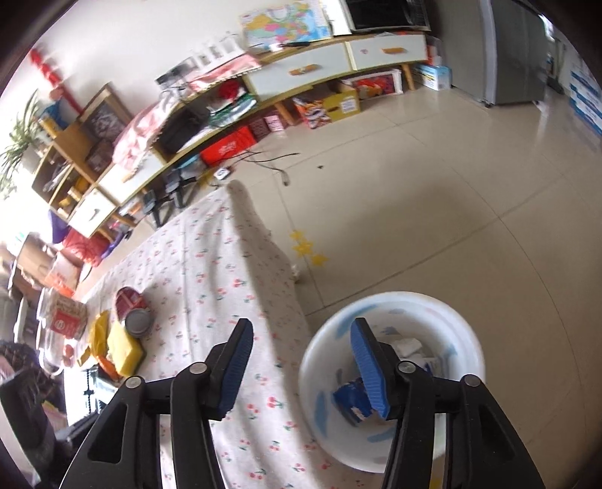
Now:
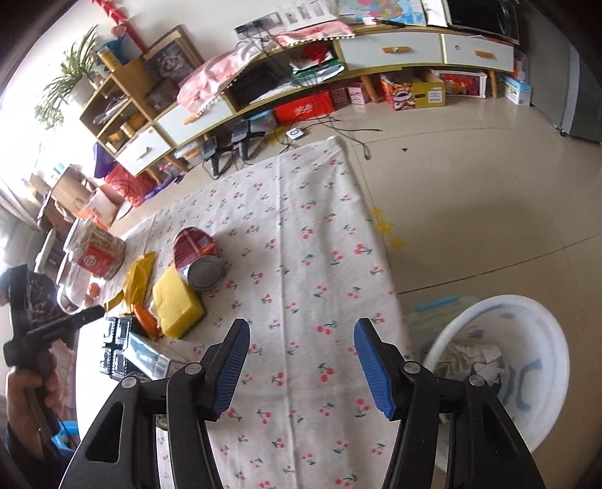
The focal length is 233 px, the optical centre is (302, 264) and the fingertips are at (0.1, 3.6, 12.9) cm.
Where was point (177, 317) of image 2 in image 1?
[124, 359]
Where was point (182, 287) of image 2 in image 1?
[125, 335]
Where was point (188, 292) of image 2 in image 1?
[129, 339]
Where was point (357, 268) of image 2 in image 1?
[236, 299]
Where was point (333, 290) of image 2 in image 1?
[220, 321]
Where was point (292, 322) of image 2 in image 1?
[195, 350]
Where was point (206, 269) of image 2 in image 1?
[138, 319]
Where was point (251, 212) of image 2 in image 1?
[165, 266]
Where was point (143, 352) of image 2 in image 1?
[109, 391]
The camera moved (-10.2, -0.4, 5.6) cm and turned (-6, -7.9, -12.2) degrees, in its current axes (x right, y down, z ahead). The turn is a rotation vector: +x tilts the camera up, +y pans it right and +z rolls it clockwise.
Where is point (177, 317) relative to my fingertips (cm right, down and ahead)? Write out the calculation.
Match in image 1: (124, 359)
Lens distortion: too large to triangulate
Depth ≈ 24.0 cm
Right of the camera ≈ -14.6 cm
Down from the camera ≈ 6.2 cm
From the fingertips = (right, down, depth) - fingertips = (-14.6, 6.2, 24.0) - (0.1, 3.6, 12.9) = (-14.7, 2.6, 11.1) cm
Is that point where the fingertips would close? no
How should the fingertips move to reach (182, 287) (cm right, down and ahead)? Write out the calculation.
Match in image 1: (125, 335)
Lens distortion: too large to triangulate
Depth ≈ 25.6 cm
Right of the camera ≈ -14.6 cm
Down from the camera ≈ 2.7 cm
From the fingertips = (right, down, depth) - fingertips = (-14.6, 2.7, 25.6) - (0.1, 3.6, 12.9) = (-14.7, -0.9, 12.7) cm
Is that point where the fingertips would close? no
